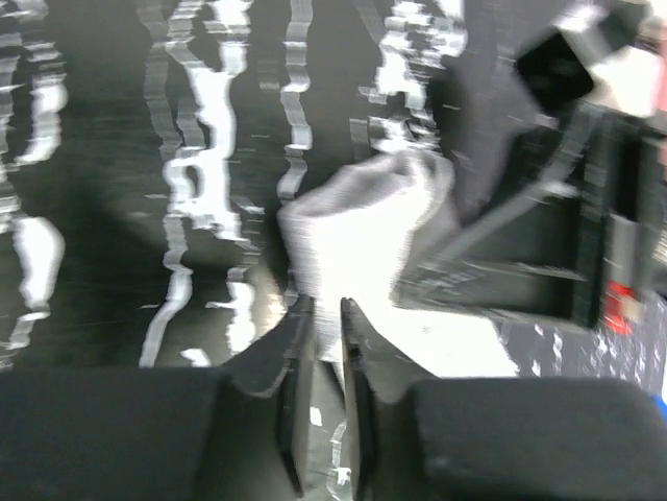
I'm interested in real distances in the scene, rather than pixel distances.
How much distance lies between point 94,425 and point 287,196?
0.147 m

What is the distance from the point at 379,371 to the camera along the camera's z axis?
8.0 cm

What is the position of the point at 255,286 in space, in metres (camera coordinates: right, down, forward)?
(-0.033, 0.013, 0.168)

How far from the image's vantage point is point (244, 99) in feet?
0.515

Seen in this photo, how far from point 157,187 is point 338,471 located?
0.163 metres

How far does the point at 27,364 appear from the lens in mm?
123

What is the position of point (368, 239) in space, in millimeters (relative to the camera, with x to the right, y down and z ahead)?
(15, -7, 182)

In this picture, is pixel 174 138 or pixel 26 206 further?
pixel 174 138

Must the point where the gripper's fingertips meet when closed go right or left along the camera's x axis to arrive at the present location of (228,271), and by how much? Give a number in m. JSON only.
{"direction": "left", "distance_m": 0.040}

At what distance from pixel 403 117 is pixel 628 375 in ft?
1.576

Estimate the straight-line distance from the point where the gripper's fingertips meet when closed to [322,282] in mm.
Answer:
34

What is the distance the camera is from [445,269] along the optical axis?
171 millimetres

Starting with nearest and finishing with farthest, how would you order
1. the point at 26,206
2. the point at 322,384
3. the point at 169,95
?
the point at 26,206 < the point at 169,95 < the point at 322,384

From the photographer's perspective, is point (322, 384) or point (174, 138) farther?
point (322, 384)

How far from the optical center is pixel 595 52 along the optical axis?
0.652ft

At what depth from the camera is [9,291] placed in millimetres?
119

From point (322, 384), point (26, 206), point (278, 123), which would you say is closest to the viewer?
point (26, 206)

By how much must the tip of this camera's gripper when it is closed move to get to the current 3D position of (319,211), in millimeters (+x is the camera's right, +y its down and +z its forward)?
(-5, -38, 32)

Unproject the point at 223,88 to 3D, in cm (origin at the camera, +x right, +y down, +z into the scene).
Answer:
(-4.2, -6.2, 15.2)

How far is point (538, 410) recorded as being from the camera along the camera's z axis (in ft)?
0.107

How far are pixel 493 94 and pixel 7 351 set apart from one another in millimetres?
276

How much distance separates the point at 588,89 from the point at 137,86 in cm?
21.6

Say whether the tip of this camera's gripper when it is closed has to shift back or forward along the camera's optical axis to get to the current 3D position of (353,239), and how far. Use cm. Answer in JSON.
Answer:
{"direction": "forward", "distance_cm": 3.3}

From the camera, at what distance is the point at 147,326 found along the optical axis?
14.3 centimetres

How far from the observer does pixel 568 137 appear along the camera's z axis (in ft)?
0.596

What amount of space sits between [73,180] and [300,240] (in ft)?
0.282

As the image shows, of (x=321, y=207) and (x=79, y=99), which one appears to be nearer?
(x=79, y=99)
